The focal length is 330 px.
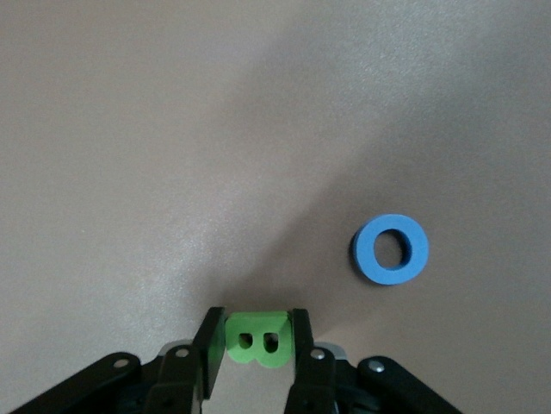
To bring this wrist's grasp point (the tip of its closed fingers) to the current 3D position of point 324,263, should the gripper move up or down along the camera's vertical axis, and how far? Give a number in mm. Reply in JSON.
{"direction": "up", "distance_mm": 37}

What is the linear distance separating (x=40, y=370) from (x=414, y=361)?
0.186 meters

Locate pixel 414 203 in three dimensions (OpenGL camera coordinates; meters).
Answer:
(0.064, 0.004, -0.156)

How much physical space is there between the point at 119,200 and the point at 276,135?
8.2 centimetres

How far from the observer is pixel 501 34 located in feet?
0.493

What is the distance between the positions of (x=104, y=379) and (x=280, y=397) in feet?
0.305

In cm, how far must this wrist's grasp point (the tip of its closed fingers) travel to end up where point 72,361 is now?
9.4

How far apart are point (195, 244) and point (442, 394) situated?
0.140 metres

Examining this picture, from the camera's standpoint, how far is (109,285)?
164 millimetres

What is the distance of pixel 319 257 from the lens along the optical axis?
0.159 metres

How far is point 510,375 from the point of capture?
0.522 ft

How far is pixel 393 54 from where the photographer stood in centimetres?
15.2

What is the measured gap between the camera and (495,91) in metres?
0.152

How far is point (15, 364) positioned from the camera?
16.8 centimetres

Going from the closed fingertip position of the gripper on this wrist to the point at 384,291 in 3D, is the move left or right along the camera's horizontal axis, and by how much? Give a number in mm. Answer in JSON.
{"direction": "right", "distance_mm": 61}

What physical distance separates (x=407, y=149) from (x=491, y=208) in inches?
1.89

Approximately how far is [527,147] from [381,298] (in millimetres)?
97

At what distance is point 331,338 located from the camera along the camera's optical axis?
161mm

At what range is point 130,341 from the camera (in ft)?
0.541

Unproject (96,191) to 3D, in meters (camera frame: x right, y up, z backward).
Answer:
(-0.088, 0.009, -0.161)

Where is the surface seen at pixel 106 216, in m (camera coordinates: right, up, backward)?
(-0.084, -0.003, -0.162)

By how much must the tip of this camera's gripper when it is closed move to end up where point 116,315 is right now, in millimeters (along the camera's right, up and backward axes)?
(-70, 11, 0)
